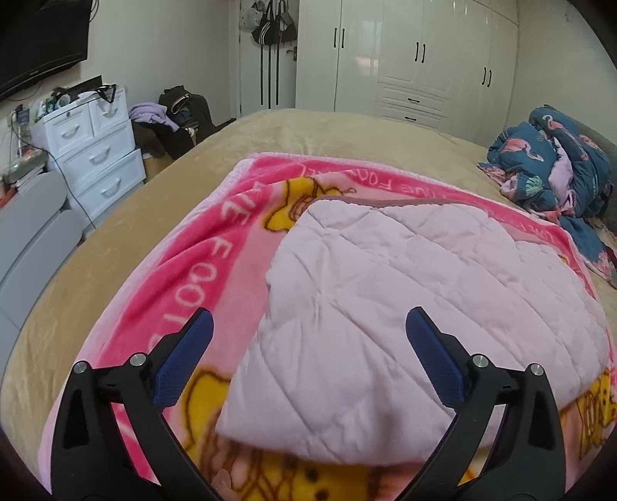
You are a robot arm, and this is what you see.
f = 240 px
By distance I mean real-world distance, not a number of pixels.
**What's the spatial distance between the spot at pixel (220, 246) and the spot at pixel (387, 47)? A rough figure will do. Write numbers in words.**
Two hundred forty-six centimetres.

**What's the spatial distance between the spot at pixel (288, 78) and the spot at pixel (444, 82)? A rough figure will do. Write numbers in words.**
One hundred eighty-five centimetres.

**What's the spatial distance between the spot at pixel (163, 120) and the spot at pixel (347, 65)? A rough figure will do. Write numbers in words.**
One hundred seventy-five centimetres.

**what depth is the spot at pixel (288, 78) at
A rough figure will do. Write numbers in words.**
Two hundred forty-four centimetres.

